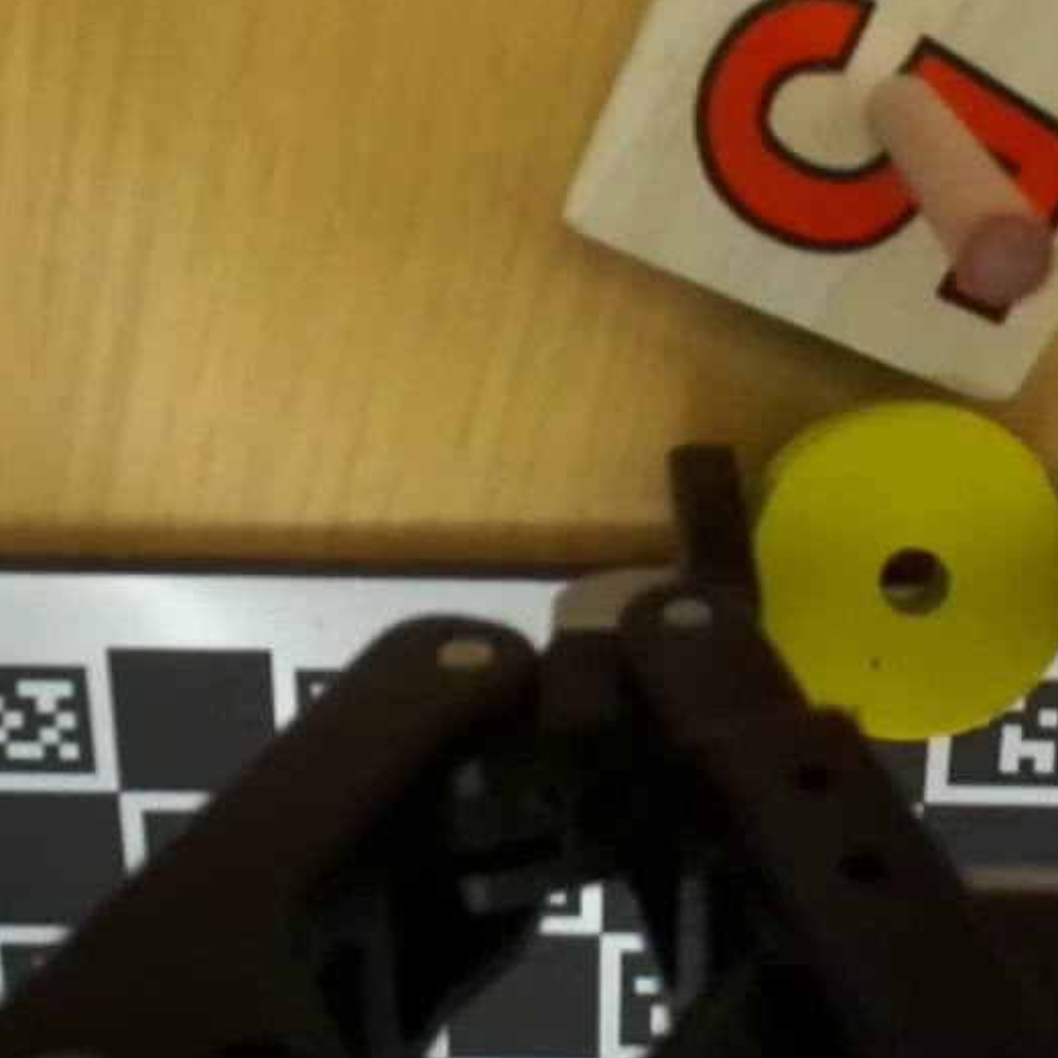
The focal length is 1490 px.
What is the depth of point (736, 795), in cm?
9.5
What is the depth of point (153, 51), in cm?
16.1
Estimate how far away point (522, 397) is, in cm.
17.5
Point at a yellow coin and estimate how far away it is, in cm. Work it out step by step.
Position in the image: (916, 537)
Edges: (882, 404), (947, 731)
Size in pixels = √((947 − 882)² + (731 − 404)²) = 333 px
Real size ≈ 3.7 cm
Distance = focal length × real size ÷ size in pixels = 1490 × 3.7 ÷ 333 = 16.6 cm
